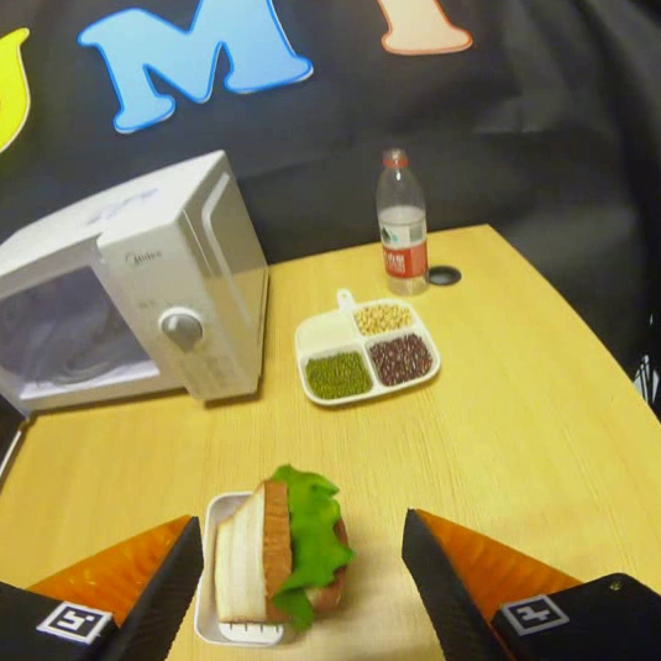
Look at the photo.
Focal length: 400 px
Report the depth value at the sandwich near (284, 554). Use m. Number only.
0.21
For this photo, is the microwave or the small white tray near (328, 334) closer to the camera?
microwave
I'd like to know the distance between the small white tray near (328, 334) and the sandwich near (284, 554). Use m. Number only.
0.32
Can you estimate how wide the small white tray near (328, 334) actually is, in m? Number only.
0.16
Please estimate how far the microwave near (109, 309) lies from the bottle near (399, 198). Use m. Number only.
0.36
